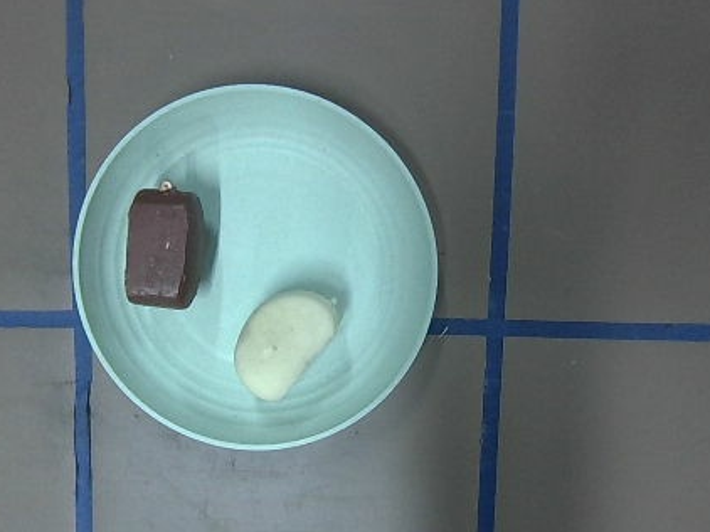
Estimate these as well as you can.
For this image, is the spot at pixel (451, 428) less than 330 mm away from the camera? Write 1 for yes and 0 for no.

0

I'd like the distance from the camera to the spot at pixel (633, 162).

Measured from the camera, the spot at pixel (633, 162) is 444 mm away.

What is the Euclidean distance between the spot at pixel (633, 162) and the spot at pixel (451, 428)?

The straight-line distance between the spot at pixel (633, 162) and the spot at pixel (451, 428) is 185 mm.

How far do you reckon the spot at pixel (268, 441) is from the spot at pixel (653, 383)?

The Euclidean distance from the spot at pixel (268, 441) to the spot at pixel (653, 383) measures 226 mm.

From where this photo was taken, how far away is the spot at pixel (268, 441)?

The spot at pixel (268, 441) sits 433 mm from the camera.

